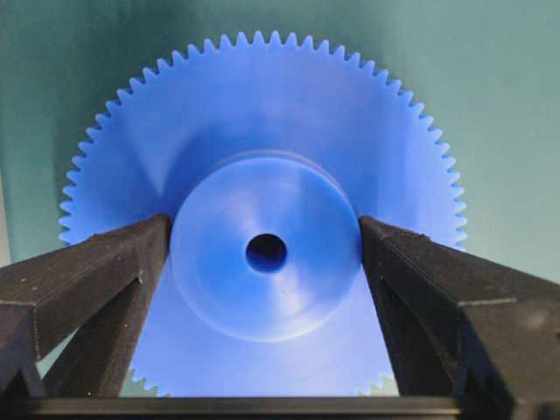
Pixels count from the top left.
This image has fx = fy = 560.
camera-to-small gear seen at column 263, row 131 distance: 0.152 m.
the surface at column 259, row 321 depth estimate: 0.155 m.
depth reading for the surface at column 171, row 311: 0.164 m.
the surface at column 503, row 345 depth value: 0.088 m.
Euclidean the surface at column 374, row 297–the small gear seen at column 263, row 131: 0.053 m.
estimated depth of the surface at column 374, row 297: 0.146 m.
